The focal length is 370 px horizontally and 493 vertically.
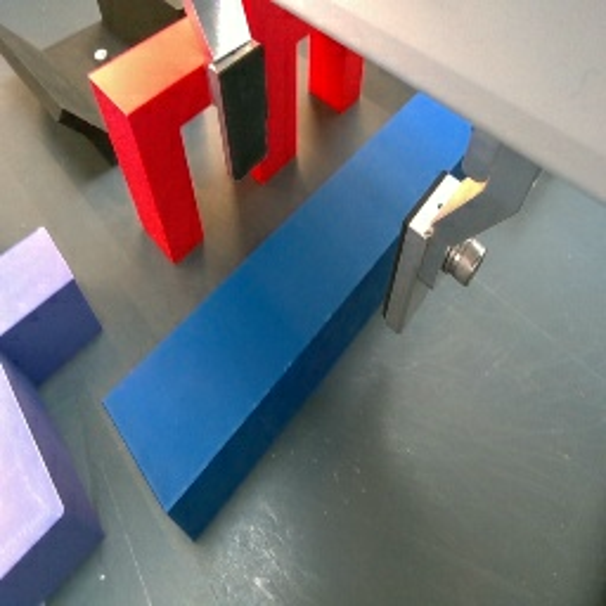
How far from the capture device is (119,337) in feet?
0.56

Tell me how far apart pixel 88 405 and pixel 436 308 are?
161 millimetres

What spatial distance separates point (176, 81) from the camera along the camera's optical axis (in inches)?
5.72

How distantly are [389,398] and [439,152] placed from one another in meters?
0.09

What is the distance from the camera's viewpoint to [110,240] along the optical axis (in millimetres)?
198

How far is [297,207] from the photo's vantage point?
0.21 meters

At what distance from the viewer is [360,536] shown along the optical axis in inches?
5.30

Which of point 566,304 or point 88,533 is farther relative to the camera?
point 566,304

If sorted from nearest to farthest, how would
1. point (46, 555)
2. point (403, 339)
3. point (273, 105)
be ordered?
1. point (46, 555)
2. point (403, 339)
3. point (273, 105)

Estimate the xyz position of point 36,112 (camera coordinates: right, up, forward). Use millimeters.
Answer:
(-176, 97, 248)

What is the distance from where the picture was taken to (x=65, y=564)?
0.406 ft

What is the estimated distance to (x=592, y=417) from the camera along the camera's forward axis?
15.4 cm

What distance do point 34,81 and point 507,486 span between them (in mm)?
272

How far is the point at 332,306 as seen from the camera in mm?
135

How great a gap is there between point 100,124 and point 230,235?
0.10 m

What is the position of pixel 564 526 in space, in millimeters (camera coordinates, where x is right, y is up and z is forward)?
(99, -62, 136)

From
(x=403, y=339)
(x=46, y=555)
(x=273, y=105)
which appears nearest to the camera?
(x=46, y=555)

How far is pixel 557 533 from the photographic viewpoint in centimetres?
13.5

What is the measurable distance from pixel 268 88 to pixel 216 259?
70 mm

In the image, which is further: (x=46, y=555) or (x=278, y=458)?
(x=278, y=458)

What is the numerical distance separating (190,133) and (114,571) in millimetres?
187

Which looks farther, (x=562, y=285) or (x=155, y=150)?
(x=562, y=285)

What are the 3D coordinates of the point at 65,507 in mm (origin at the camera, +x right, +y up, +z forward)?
(-72, -48, 114)
